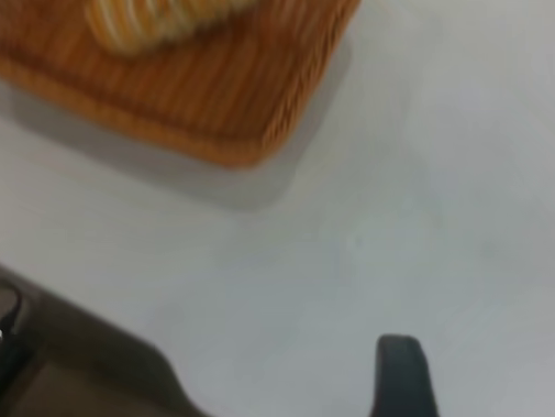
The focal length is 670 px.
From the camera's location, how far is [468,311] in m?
0.51

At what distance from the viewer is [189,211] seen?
52.8 centimetres

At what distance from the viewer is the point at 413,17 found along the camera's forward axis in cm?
60.9

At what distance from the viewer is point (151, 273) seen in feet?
1.67

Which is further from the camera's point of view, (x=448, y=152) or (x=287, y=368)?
(x=448, y=152)

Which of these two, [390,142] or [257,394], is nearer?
[257,394]

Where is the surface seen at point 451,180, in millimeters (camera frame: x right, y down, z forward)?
(143, -23, 549)

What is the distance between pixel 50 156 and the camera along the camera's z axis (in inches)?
21.29

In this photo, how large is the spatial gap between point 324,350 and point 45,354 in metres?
0.97

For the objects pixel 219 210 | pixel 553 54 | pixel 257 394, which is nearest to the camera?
pixel 257 394

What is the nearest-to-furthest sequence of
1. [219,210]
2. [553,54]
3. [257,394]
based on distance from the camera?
[257,394] → [219,210] → [553,54]

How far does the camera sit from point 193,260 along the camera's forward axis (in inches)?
20.22

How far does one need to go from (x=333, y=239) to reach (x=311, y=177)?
0.183ft

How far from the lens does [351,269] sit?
0.52 m

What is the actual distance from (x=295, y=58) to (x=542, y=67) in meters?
0.22

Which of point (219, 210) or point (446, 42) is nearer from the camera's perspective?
point (219, 210)

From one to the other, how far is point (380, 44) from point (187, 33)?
17.1 cm

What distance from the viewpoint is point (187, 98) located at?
55.1cm

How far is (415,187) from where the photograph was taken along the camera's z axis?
21.47 inches

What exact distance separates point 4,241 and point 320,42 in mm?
279

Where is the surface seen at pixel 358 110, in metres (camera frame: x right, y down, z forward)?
(0.069, -0.084, 0.570)

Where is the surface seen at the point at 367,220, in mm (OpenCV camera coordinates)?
(72, 10, 533)

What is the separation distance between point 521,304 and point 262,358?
203 millimetres
